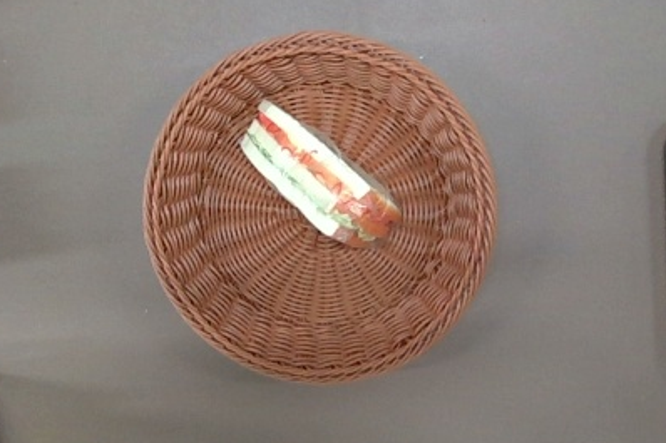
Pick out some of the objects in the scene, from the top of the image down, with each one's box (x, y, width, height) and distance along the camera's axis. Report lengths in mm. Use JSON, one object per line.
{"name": "brown wicker basket", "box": [144, 32, 353, 351], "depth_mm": 597}
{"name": "wrapped sandwich", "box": [241, 100, 161, 147], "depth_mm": 464}

